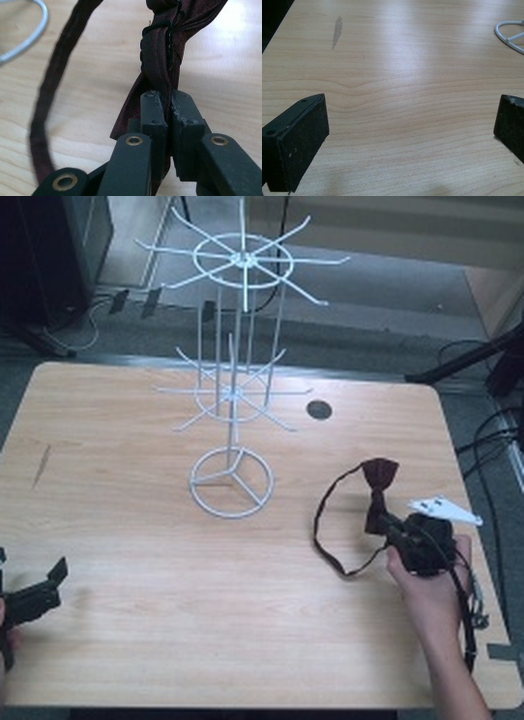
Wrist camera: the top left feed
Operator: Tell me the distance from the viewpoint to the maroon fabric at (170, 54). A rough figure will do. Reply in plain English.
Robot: Seen from the camera, the maroon fabric at (170, 54) lies at a depth of 10 cm.
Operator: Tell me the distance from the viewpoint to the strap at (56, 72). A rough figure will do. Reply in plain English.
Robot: Seen from the camera, the strap at (56, 72) lies at a depth of 21 cm.
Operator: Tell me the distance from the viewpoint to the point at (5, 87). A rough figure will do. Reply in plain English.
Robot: Seen from the camera, the point at (5, 87) lies at a depth of 21 cm.
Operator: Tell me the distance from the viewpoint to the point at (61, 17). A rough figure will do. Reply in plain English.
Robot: Seen from the camera, the point at (61, 17) lies at a depth of 26 cm.
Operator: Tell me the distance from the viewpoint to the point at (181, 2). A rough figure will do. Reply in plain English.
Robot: Seen from the camera, the point at (181, 2) lies at a depth of 10 cm.
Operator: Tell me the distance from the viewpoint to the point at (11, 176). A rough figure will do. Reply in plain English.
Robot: Seen from the camera, the point at (11, 176) lies at a depth of 16 cm.
